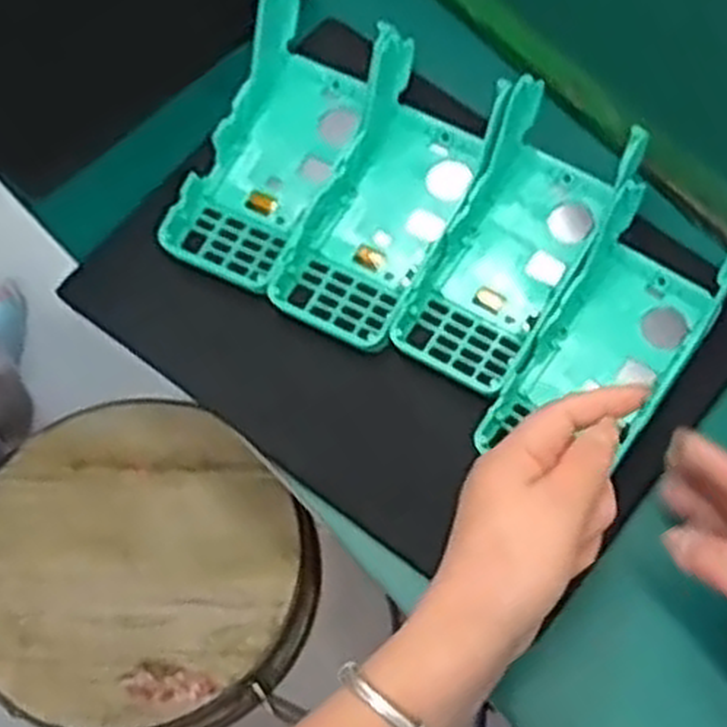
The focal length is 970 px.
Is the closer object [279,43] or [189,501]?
[279,43]

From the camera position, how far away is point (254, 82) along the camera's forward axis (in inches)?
24.34

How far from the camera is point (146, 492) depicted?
2.731ft

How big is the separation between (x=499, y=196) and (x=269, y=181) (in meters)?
0.138

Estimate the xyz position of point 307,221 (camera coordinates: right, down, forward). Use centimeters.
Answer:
(-2.9, -7.9, 58.4)

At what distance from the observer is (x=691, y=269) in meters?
0.545

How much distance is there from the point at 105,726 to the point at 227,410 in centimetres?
33.5

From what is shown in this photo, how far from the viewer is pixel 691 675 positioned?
0.473 meters

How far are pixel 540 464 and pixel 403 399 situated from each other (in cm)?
15.6

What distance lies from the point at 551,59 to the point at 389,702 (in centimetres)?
42.0

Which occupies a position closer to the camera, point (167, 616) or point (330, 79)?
point (330, 79)

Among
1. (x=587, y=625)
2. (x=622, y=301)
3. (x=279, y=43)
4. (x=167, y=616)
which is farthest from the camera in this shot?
(x=167, y=616)

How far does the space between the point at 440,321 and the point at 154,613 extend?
38.7 centimetres

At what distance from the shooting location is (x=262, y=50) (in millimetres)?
623

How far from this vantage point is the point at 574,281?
0.538 m

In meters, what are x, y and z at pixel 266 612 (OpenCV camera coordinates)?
(-0.078, 0.205, 0.793)

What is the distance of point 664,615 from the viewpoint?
0.484 m

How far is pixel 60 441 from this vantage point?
865 millimetres

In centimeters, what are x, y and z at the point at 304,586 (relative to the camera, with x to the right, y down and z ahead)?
(-4.8, 18.7, 80.5)

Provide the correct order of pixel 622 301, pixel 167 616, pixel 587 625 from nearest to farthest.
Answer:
pixel 587 625
pixel 622 301
pixel 167 616

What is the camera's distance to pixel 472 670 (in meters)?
0.368

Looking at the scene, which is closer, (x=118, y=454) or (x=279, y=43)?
(x=279, y=43)

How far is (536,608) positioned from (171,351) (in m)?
0.290
